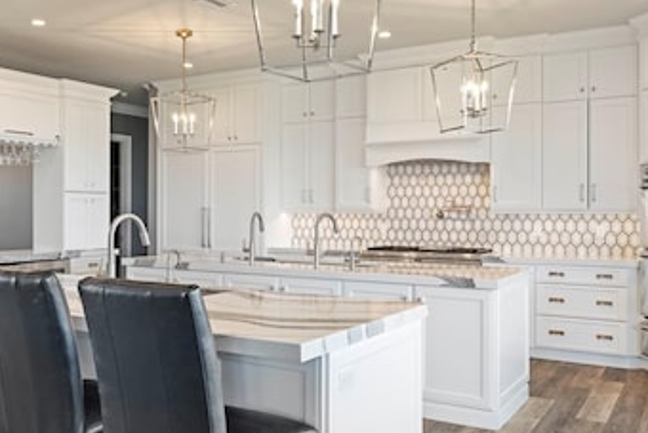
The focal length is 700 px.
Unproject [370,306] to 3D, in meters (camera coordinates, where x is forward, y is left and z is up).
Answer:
(2.70, -0.17, -0.34)

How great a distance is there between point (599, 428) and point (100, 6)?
14.0 ft

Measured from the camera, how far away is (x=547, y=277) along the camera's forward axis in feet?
20.1

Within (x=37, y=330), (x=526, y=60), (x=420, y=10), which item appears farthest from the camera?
(x=526, y=60)

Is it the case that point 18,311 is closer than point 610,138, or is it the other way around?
point 18,311

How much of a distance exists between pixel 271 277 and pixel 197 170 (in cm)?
347

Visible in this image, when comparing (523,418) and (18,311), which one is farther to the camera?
(523,418)

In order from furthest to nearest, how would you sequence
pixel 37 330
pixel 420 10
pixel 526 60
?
pixel 526 60
pixel 420 10
pixel 37 330

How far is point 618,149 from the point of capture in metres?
6.02

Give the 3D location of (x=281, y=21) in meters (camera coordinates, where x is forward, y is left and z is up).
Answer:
(5.57, 0.35, 1.56)

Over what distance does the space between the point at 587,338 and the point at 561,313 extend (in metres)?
0.27

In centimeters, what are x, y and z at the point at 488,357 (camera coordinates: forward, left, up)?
(404, -90, -79)

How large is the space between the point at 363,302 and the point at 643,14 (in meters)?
4.04

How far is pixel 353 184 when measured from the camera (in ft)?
23.2

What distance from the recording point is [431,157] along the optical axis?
6584 mm

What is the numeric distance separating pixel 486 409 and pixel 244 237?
3931 millimetres

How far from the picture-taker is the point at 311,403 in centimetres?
219

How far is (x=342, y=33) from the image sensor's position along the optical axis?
5.95 meters

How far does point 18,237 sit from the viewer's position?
7544 millimetres

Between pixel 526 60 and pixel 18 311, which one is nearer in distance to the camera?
pixel 18 311

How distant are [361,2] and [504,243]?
9.16ft

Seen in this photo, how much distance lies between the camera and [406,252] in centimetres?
677

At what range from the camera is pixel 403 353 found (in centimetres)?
269
